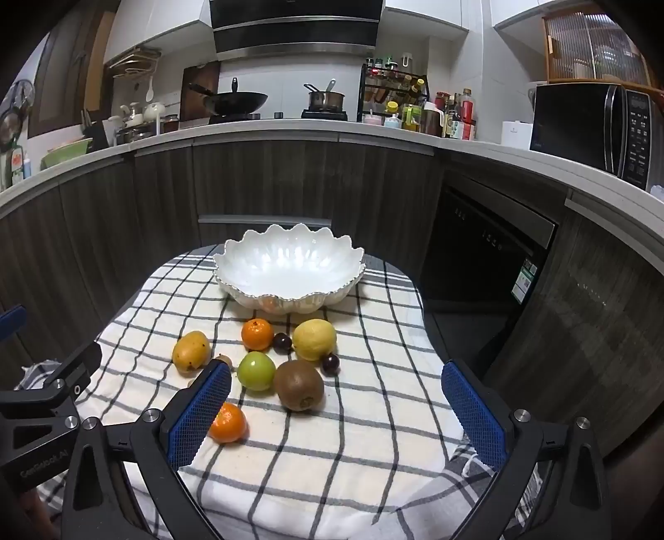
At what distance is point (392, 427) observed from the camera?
0.263 meters

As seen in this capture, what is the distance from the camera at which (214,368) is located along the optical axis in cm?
9.3

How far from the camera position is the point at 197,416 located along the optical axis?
7.2cm

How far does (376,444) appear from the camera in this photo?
0.801ft

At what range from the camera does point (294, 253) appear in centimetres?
57.2

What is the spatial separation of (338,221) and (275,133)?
424 millimetres

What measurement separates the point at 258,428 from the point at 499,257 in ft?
1.893

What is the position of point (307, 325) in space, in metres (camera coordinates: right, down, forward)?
(-0.038, 0.053, 0.335)

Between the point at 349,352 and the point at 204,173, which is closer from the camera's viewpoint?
the point at 349,352

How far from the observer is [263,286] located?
48.7 centimetres

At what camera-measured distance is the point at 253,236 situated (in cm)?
54.5

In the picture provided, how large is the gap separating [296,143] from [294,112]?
23.87 inches

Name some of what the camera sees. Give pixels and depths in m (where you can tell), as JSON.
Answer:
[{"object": "kiwi", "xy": [298, 384], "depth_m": 0.259}, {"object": "microwave", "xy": [593, 125]}, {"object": "white scalloped bowl", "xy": [290, 270], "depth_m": 0.544}, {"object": "green fruit", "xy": [257, 370], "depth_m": 0.275}, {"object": "dishwasher", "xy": [489, 245], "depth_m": 0.544}, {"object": "mango", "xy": [190, 351], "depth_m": 0.292}]

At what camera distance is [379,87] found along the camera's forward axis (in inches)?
38.13

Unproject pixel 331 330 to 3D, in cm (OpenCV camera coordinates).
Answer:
(-0.5, 6.0, 34.4)

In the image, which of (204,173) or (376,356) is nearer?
(376,356)

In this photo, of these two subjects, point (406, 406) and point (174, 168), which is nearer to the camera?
point (406, 406)

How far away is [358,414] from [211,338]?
9.68 inches
